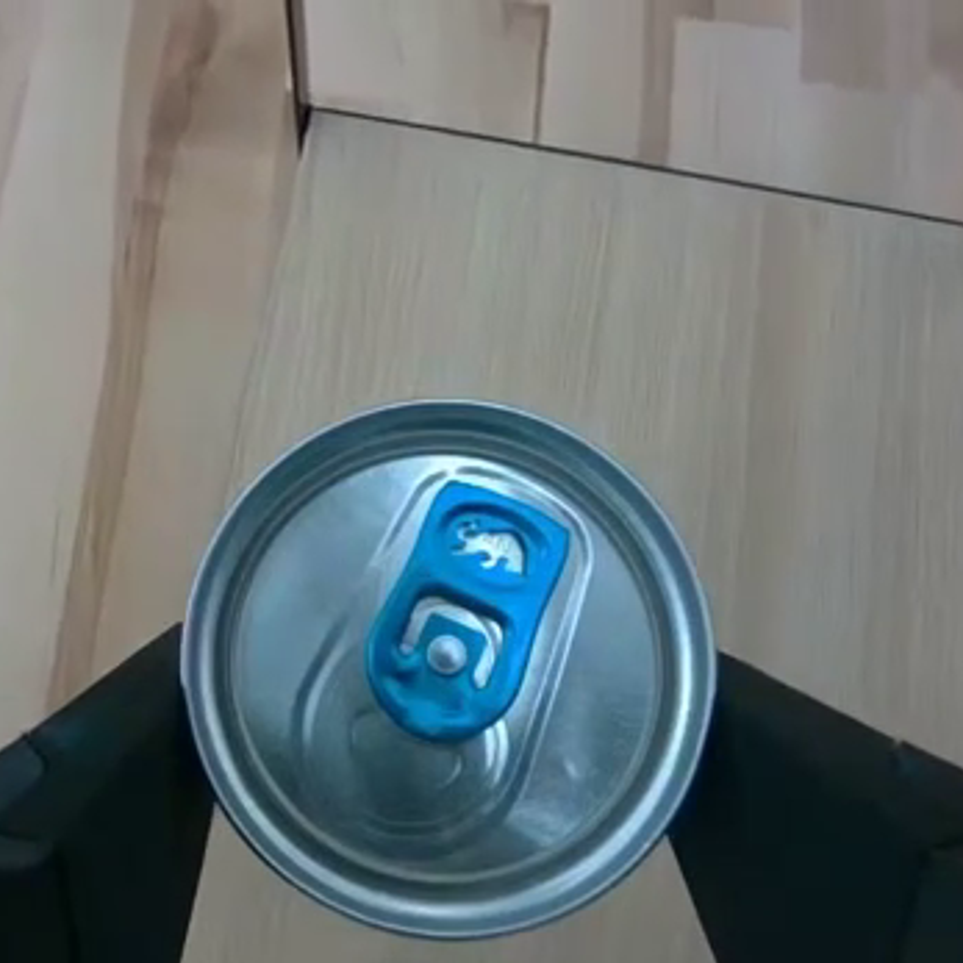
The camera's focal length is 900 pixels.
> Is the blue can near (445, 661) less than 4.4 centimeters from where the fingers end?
Yes
